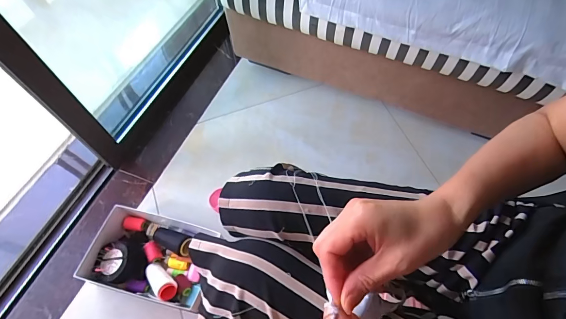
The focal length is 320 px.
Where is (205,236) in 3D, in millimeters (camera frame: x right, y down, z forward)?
(-101, 102, 446)

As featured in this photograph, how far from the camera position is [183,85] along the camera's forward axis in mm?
1224

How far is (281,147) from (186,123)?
12.83 inches

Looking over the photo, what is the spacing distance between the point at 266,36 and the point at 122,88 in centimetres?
53.3

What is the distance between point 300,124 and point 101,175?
63.3cm

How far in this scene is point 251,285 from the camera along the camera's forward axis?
1.253 feet

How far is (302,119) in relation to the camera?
1.103m

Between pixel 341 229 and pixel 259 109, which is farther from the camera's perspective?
pixel 259 109

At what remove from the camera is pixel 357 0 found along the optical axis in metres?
0.761

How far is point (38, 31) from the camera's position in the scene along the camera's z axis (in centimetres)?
134.5

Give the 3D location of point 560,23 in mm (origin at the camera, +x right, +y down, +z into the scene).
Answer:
(657, -322, 700)

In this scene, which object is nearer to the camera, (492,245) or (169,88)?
(492,245)

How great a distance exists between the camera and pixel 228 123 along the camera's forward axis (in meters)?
1.113

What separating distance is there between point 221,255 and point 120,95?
947mm

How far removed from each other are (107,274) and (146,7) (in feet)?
3.688

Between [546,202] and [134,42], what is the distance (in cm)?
158.4

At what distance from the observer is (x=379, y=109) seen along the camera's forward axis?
1072mm

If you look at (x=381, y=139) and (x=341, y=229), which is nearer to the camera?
(x=341, y=229)

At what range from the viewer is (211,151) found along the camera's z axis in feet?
3.488

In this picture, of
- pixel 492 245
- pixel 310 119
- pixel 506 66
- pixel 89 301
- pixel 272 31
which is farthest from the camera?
pixel 310 119

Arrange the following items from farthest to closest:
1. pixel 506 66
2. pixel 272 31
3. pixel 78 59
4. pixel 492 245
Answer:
pixel 78 59, pixel 272 31, pixel 506 66, pixel 492 245

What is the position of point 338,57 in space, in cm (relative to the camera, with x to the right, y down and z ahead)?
(16.8, -30.6, 95.2)

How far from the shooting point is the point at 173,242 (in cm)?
84.9
